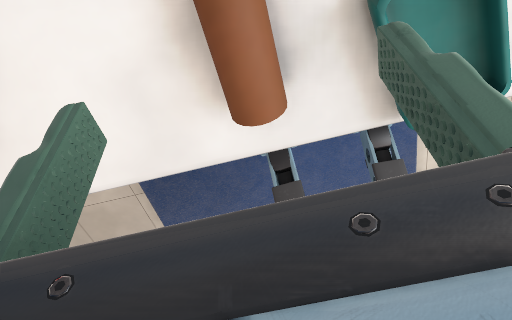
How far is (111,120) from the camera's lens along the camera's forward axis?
32.2cm

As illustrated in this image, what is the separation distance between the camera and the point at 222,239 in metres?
0.065

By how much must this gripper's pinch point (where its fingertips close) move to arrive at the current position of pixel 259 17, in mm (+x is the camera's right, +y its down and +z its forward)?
(11, -60, 91)

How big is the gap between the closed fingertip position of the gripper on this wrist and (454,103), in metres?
0.080

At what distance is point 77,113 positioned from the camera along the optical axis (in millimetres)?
142

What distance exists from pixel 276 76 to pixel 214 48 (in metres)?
0.047

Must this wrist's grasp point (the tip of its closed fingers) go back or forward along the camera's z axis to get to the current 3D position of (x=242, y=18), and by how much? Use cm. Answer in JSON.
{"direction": "forward", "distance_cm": 8.4}

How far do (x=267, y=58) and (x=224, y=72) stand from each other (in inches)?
1.18

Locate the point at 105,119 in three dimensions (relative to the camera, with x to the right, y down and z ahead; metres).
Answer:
(-0.123, -0.033, 0.321)

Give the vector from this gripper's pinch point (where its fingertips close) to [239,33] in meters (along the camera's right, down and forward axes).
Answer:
(-0.001, -0.049, 0.089)

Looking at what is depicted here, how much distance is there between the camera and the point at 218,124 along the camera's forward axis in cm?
33.2

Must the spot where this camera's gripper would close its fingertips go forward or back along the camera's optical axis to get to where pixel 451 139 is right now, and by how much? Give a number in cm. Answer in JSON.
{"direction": "back", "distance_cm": 5.4}

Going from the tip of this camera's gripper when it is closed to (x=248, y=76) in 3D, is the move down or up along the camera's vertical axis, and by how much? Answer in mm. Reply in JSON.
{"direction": "up", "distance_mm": 27}

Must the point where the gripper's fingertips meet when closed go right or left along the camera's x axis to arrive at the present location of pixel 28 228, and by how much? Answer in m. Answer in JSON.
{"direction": "left", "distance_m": 0.051}

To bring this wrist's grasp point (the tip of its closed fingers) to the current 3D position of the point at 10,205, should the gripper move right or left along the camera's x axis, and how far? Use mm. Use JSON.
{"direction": "left", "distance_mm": 58}

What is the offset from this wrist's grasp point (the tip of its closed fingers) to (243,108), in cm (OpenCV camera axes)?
(0.0, -0.9, 12.5)

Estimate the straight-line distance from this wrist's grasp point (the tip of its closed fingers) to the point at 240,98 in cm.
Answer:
12.1

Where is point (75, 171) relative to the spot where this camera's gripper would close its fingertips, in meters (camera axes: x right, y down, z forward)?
(-0.051, 0.031, -0.018)

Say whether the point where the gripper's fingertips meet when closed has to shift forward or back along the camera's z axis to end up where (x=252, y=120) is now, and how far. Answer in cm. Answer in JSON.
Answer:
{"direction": "forward", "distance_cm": 13.1}

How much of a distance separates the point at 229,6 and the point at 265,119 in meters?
0.083
